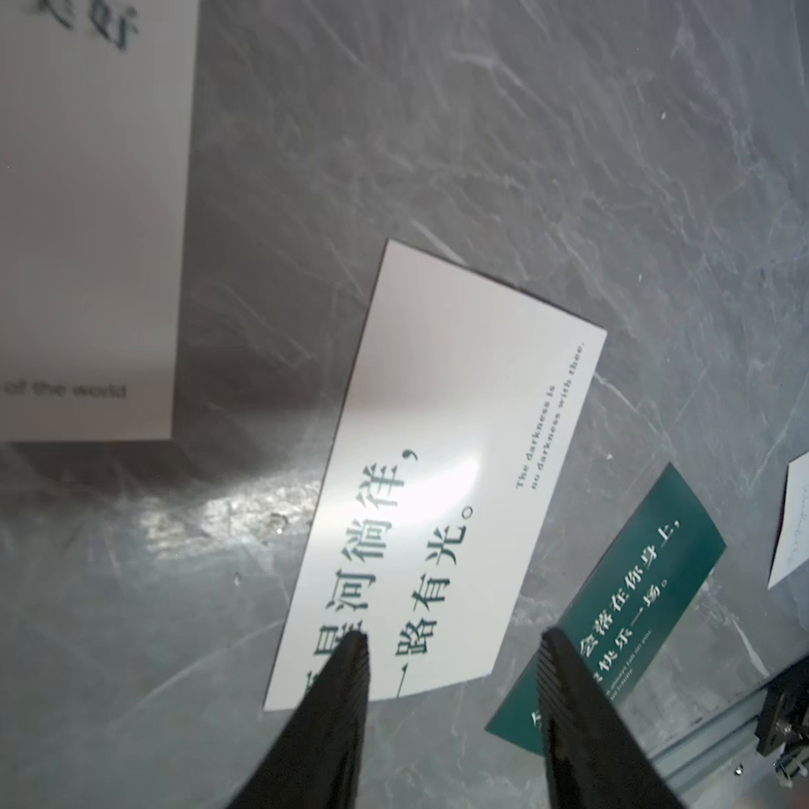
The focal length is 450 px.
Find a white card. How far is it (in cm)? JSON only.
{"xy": [473, 363], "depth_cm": 14.8}
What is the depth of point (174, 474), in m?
0.115
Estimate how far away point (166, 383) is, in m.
0.109
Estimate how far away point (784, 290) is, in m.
0.226
